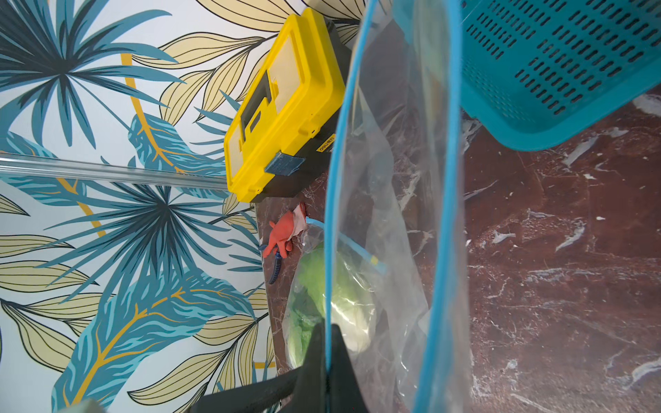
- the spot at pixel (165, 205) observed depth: 73.9 cm.
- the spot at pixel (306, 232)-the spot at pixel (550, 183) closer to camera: The spot at pixel (550, 183).
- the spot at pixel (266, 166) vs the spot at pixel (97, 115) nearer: The spot at pixel (266, 166).
